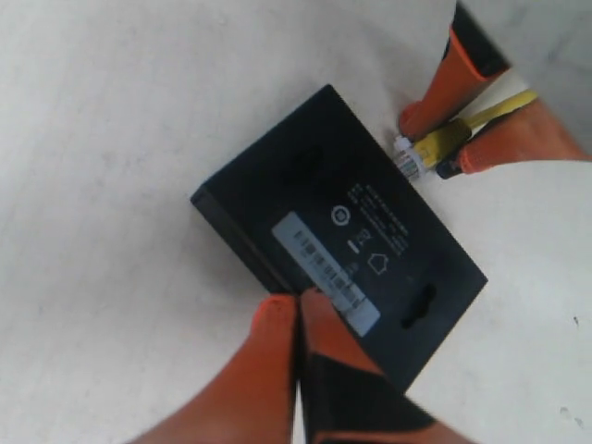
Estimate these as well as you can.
What is the projected distance from the fingertips to the black network box seen at (342, 232) along the approach direction (centimeters)? Format: JSON
=> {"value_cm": 1.7}
How big is the sideways gap from the hand to the black network box seen at (342, 232), and which way (centimeters)? Format: JSON Use signs: + is right.
=> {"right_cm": 1.2}
Vertically, in the gripper's view, how far is the black network box seen at (342, 232) from the jaws' center line (centimeters)? Format: JSON Use signs: + is up.
=> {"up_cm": 1.8}
